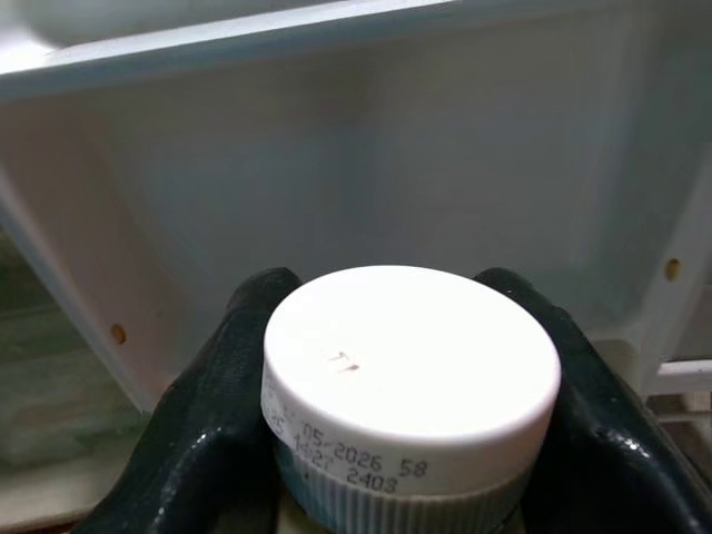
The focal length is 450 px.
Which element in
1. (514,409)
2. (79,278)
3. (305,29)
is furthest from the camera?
(79,278)

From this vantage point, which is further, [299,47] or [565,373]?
[299,47]

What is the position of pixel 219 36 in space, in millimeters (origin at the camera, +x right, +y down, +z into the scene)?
(-54, -90, 177)

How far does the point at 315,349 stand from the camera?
0.058 m

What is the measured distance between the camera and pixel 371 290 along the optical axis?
6.8cm

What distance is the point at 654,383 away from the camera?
293 mm

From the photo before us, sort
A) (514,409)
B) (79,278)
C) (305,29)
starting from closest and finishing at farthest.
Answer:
1. (514,409)
2. (305,29)
3. (79,278)

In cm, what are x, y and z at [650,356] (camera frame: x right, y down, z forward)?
(19.1, 6.1, 28.8)

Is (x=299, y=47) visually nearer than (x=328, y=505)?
No

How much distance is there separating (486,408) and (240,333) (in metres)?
0.036

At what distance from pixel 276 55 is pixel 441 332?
15.5 centimetres

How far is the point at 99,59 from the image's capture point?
0.178m

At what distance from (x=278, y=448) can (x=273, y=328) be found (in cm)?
1.6

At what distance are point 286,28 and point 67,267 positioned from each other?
17.7 centimetres

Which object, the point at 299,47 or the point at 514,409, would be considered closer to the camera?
the point at 514,409

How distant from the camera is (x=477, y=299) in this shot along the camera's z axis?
2.67 inches

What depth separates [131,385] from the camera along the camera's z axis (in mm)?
300

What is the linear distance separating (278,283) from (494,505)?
48 mm

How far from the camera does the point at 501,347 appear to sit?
0.060 meters

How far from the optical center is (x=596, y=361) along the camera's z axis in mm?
64

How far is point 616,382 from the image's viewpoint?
0.202 ft

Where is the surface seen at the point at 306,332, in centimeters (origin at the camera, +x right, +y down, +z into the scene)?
(-0.7, 0.9, 6.1)

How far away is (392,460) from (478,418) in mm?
11
